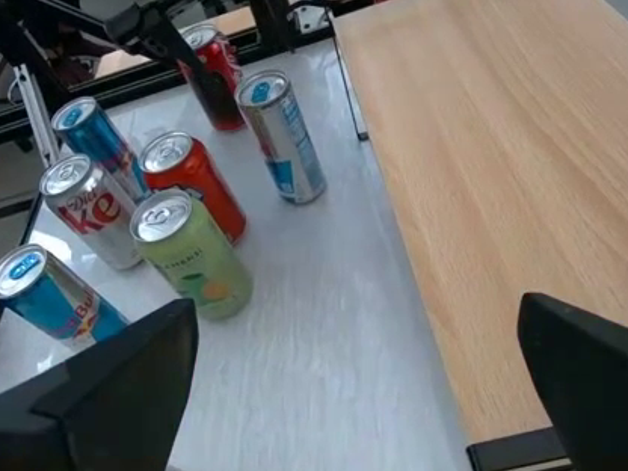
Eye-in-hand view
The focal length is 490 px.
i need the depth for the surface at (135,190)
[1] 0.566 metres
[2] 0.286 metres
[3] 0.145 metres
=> [1]
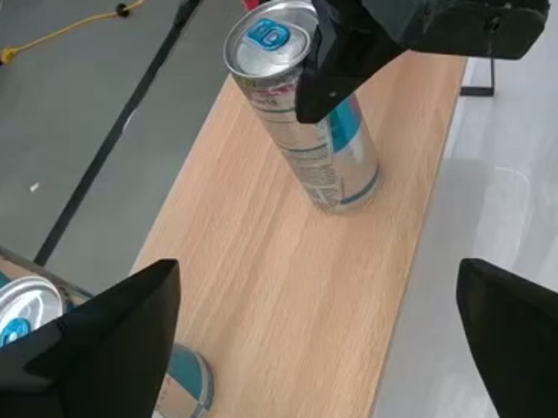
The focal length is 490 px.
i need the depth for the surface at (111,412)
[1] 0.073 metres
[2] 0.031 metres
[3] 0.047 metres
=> [1]
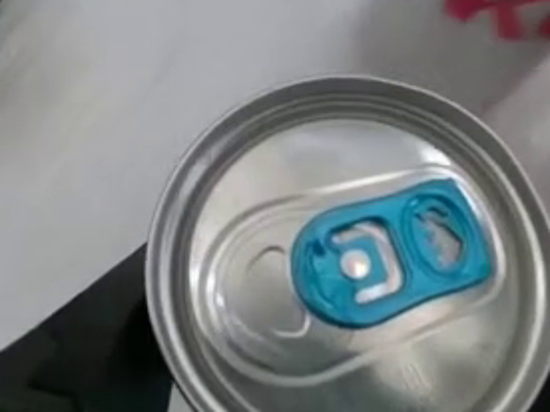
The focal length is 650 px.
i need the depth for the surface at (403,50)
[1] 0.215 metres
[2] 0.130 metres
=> [1]
